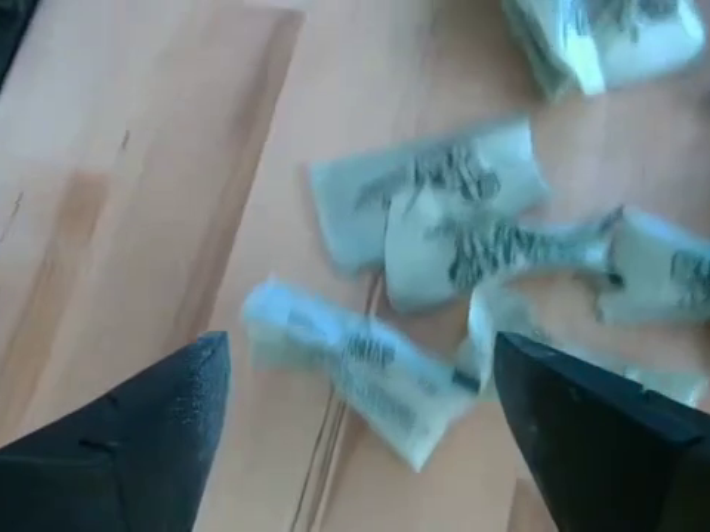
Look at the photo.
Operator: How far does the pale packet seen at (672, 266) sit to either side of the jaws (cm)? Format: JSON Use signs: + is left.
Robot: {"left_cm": -7.5}
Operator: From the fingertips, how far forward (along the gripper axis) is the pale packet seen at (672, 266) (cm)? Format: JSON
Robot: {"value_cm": 1.4}
